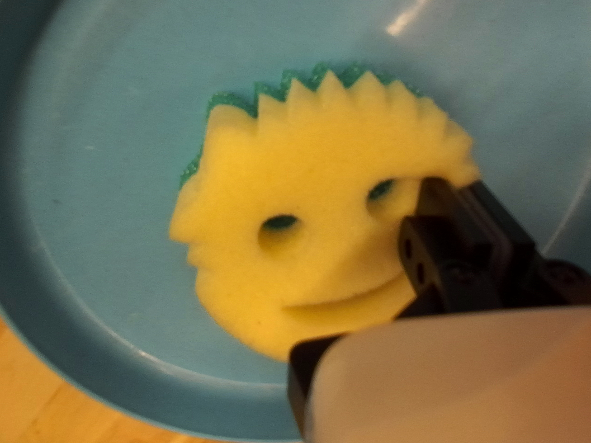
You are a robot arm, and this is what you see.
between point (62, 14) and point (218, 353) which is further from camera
Point (218, 353)

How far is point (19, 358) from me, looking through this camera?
21.1 centimeters

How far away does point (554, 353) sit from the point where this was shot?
7.5 centimeters

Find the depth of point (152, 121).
16.3 centimeters

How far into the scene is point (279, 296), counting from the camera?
16.6 centimeters

